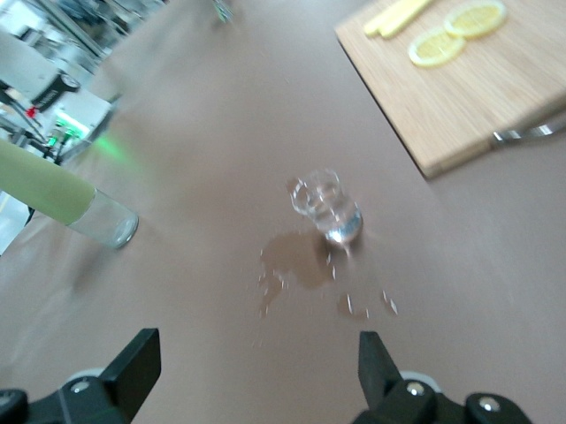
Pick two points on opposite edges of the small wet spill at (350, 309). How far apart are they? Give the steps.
True size ≈ 2.8 cm
Opposite edges: (339, 300), (364, 320)
Apparent size = √((364 − 339)² + (320 − 300)²) = 32 px
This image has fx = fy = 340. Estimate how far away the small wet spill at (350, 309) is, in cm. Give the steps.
Distance from the camera = focal length × true size / apparent size = 340 × 2.8 / 32 = 29.7 cm
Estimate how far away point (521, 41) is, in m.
0.326
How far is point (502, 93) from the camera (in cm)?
30.7
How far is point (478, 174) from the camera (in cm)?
29.8
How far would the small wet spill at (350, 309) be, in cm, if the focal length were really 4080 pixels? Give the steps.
Distance from the camera = focal length × true size / apparent size = 4080 × 2.8 / 32 = 357.0 cm
